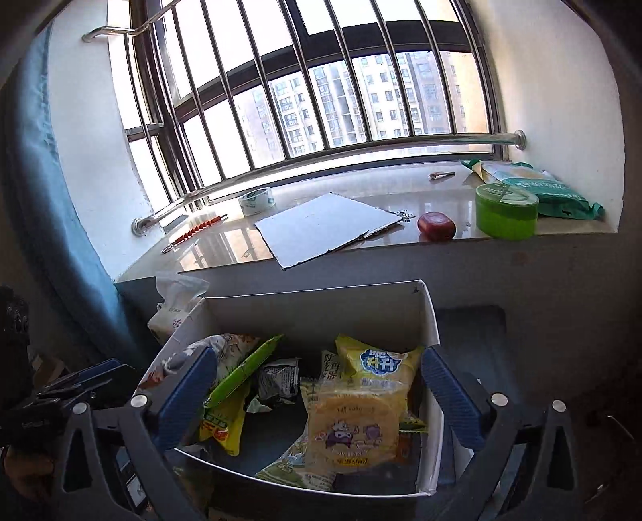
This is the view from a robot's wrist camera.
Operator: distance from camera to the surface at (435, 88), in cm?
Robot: 47.9 cm
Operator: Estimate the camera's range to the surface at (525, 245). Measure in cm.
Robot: 25.6 cm
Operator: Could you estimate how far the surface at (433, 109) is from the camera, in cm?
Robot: 51.9 cm
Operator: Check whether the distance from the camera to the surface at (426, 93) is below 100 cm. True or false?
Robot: true
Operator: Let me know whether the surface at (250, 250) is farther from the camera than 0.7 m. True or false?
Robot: false
